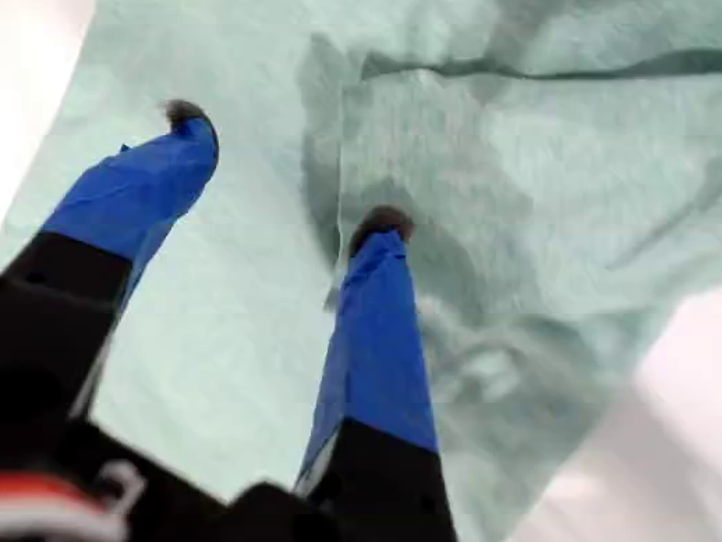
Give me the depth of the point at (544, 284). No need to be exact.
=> 20 cm
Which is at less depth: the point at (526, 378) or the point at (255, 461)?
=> the point at (526, 378)
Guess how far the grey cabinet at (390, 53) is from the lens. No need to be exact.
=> I don't see the grey cabinet anywhere in the frame.
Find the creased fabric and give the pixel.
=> (579, 159)
